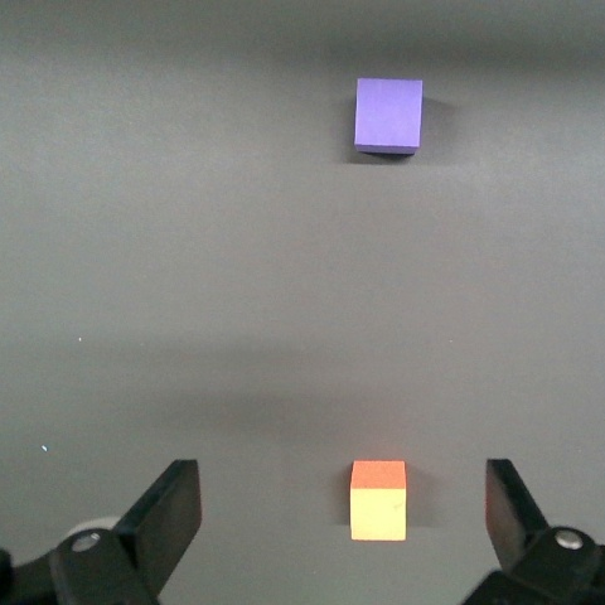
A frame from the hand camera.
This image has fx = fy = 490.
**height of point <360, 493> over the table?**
Relative to the table, the height of point <360, 493> is 0.058 m.

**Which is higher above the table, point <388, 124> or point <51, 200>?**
The one that's higher is point <388, 124>.

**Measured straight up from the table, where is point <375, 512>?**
Measured up from the table, point <375, 512> is at 0.058 m.

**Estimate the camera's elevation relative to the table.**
The lens's height over the table is 0.535 m.

